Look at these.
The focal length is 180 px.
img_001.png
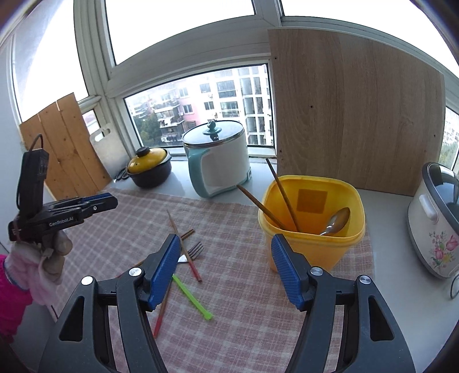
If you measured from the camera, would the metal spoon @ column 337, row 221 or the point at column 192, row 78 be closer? the metal spoon @ column 337, row 221
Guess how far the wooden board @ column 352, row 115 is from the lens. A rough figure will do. 312 mm
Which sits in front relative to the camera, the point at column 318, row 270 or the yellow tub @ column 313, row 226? the point at column 318, row 270
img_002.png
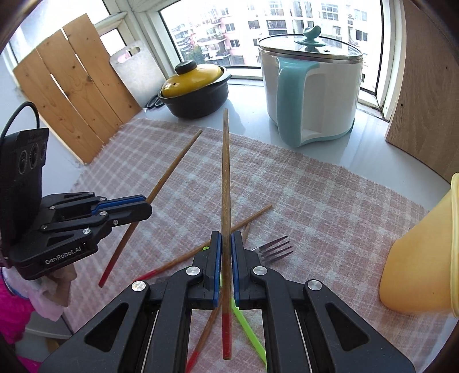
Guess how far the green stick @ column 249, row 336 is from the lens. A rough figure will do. 142 mm
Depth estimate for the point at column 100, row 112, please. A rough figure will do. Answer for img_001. 595 mm
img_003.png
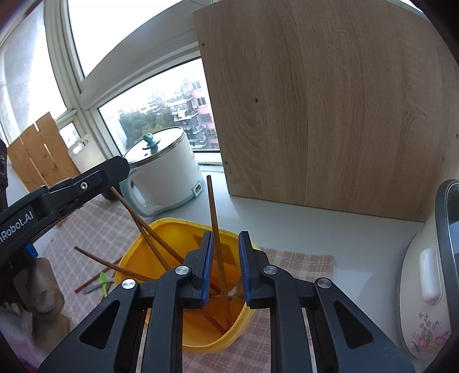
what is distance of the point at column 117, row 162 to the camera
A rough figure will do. 108 mm
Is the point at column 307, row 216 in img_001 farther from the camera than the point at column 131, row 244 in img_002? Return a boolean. true
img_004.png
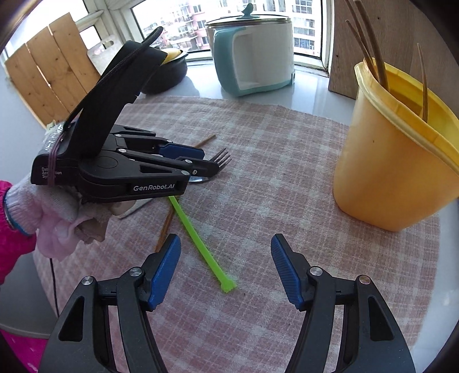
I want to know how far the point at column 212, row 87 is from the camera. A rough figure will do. 345 mm
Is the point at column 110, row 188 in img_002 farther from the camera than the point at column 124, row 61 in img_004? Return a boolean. true
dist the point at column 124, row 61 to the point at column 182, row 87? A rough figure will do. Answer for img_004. 361 mm
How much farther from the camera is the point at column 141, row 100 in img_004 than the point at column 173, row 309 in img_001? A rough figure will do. 132 mm
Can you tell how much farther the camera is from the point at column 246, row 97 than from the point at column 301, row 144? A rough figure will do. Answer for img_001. 99 mm
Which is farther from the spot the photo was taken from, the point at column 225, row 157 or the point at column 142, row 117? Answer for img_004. the point at column 142, row 117
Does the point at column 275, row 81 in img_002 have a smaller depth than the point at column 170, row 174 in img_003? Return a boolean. true
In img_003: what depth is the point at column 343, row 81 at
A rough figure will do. 176 mm
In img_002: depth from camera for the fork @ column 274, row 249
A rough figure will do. 190 mm
